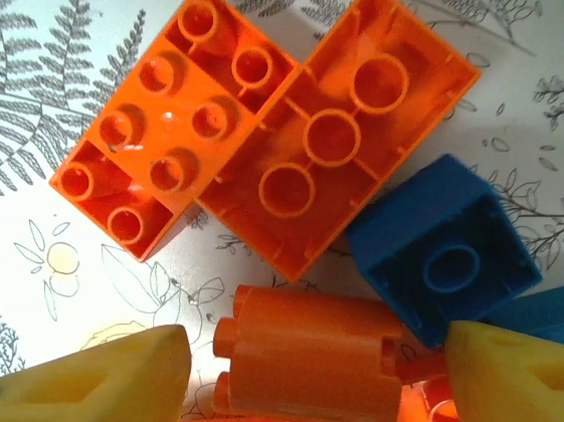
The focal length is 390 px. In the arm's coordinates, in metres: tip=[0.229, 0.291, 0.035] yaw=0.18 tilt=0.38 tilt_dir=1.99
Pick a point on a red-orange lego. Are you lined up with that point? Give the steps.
Red-orange lego: at (310, 353)
Where the gripper would land: (317, 341)
Gap right in the image ≈ -0.001 m
Gap up in the image ≈ 0.000 m
Image right, in the arm's axes = (cos(yaw), sin(yaw)) = (cos(0.18), sin(0.18)) = (0.984, 0.179)
Image up, in the arm's axes = (-sin(yaw), cos(yaw)) = (-0.179, 0.984)
Move = gap right * image right + gap up * image up = -0.001 * (0.984, 0.179) + 0.000 * (-0.179, 0.984) = (-0.001, 0.000) m
Goal = tip + move = (0.229, 0.291) + (-0.001, 0.000) = (0.228, 0.291) m
Distance to move = sqrt((-0.001)^2 + 0.000^2) = 0.001 m
Lined up (within 0.02 m)? 0.001 < 0.02, so yes
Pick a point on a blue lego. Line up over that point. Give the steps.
Blue lego: at (445, 252)
Where the gripper would land: (317, 341)
Gap right in the image ≈ 0.030 m
Gap up in the image ≈ 0.021 m
Image right, in the arm's axes = (cos(yaw), sin(yaw)) = (cos(0.18), sin(0.18)) = (0.984, 0.179)
Image up, in the arm's axes = (-sin(yaw), cos(yaw)) = (-0.179, 0.984)
Move = gap right * image right + gap up * image up = 0.030 * (0.984, 0.179) + 0.021 * (-0.179, 0.984) = (0.026, 0.026) m
Goal = tip + move = (0.229, 0.291) + (0.026, 0.026) = (0.255, 0.317) m
Distance to move = sqrt(0.026^2 + 0.026^2) = 0.037 m
Lined up before the move (within 0.02 m)? 0.037 >= 0.02, so no
